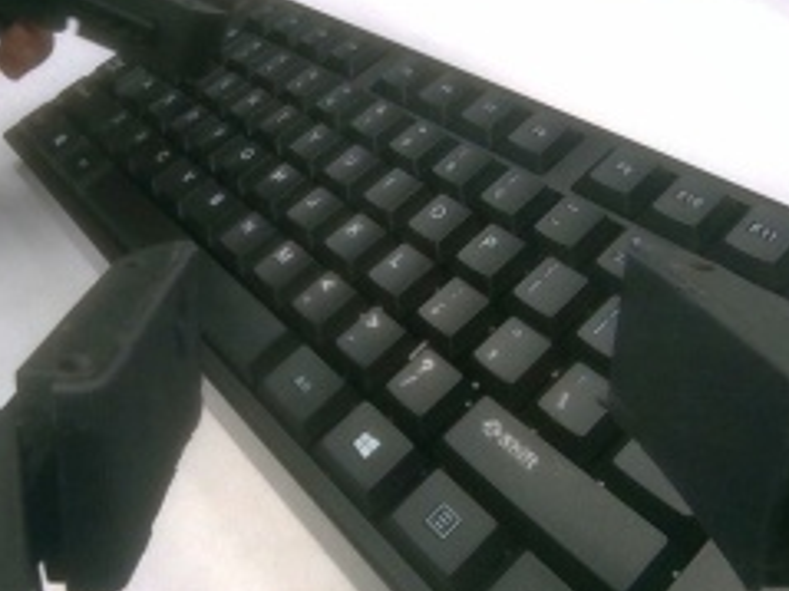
For someone behind the camera facing the same way, is the shift key at (592, 533) on their left-hand side?
1) yes
2) no
Answer:
2
One statement says the shift key at (592, 533) is right of the image centre; another says it is left. Which should be rejected, the first or the second?
1) the second
2) the first
Answer:
1
